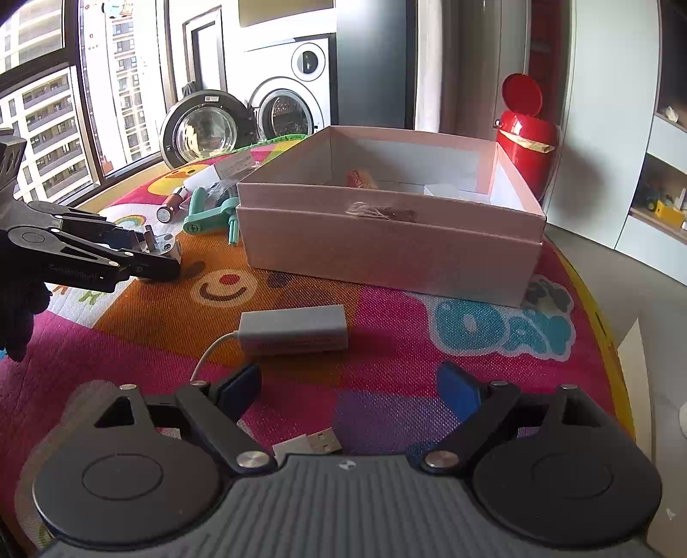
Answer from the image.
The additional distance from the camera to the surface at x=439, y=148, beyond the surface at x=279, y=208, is 12.2cm.
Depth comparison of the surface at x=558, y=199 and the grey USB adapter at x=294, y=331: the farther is the surface at x=558, y=199.
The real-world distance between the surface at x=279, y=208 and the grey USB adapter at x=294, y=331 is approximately 8.4cm.
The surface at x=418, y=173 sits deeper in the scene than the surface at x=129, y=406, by 27.8cm.
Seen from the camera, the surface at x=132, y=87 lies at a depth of 151.7cm.
